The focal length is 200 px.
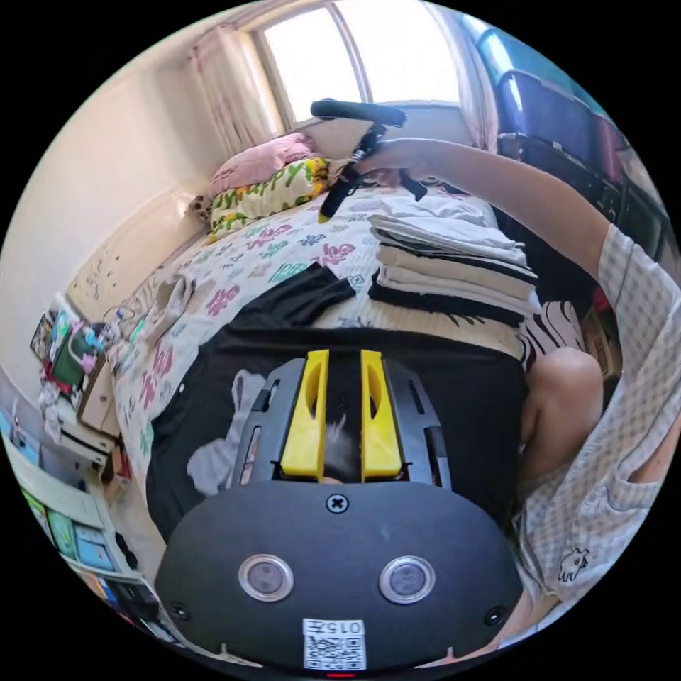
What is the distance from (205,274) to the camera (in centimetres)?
71.0

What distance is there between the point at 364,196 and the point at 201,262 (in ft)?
2.968

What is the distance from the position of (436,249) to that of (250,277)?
0.512 metres

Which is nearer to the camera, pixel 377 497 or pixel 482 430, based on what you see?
pixel 377 497

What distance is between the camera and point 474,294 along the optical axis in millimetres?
293

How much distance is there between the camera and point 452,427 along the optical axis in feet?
0.716

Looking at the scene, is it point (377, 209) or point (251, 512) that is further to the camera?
point (377, 209)

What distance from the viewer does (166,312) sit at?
0.510m

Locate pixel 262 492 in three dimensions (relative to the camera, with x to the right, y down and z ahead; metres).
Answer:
(-0.024, 0.043, 0.046)

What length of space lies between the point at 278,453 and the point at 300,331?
0.290 meters

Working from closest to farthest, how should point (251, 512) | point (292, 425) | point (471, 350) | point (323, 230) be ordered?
point (251, 512)
point (292, 425)
point (471, 350)
point (323, 230)

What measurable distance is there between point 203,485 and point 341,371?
31.0cm

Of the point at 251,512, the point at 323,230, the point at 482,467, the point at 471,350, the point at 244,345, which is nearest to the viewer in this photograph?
the point at 251,512

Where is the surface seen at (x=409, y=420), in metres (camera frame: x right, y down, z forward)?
(0.027, 0.030, 0.075)

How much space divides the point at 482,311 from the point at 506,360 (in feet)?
0.323

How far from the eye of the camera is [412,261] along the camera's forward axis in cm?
31.1

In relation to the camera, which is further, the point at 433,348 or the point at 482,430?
the point at 433,348

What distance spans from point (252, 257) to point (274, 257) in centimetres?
13.9

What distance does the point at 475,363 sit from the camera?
0.837 ft

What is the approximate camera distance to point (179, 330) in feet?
1.665

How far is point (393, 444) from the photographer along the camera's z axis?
0.067 metres

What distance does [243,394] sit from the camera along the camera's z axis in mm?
311

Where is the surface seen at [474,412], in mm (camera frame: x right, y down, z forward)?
(174, 87, 221)
